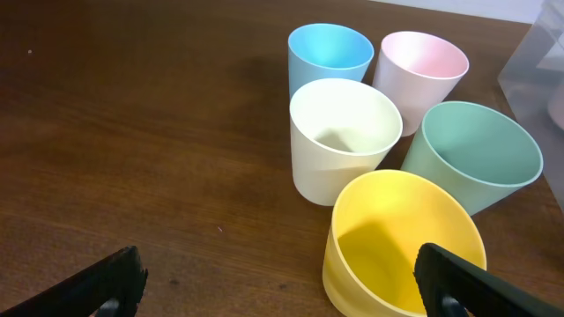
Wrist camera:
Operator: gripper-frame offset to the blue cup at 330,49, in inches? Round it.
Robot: right 2; up 2; forward 9
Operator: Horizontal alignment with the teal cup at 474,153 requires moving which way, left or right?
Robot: right
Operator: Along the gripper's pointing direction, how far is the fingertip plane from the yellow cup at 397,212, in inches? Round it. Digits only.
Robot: 3
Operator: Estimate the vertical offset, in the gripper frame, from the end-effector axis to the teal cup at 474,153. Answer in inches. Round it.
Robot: down 1
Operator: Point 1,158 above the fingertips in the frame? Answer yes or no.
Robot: yes
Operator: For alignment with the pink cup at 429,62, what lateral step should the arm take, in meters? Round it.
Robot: right 0.15
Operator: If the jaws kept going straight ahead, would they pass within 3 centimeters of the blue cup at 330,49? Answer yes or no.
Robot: no
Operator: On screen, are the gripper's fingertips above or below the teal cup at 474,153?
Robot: below
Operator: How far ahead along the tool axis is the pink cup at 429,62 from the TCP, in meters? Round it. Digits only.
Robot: 0.23
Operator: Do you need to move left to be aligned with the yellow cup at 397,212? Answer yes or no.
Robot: no
